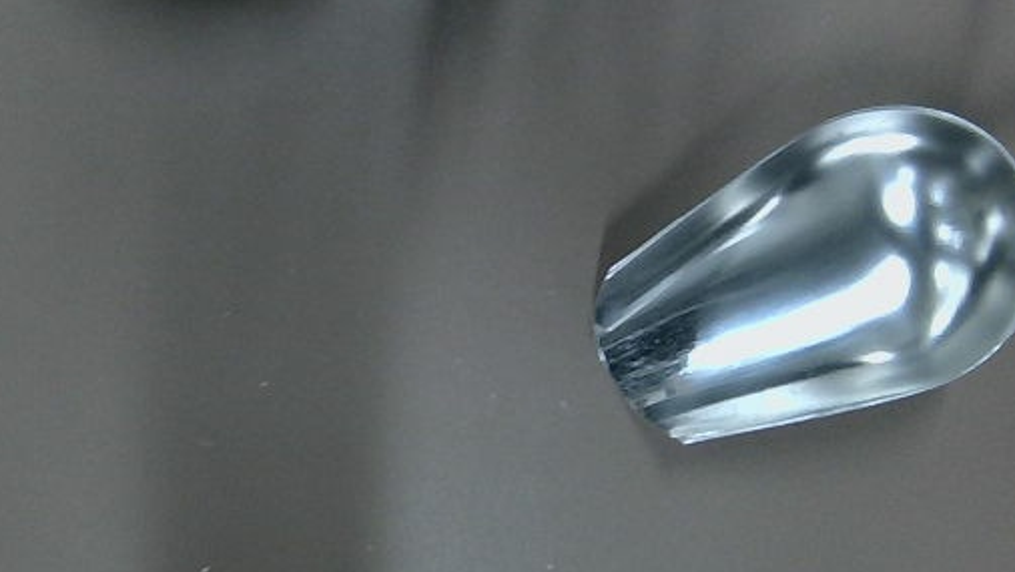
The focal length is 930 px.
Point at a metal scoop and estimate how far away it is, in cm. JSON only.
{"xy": [861, 267], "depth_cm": 29.0}
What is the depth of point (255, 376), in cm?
33.7
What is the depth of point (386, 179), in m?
0.33
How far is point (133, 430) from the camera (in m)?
0.34
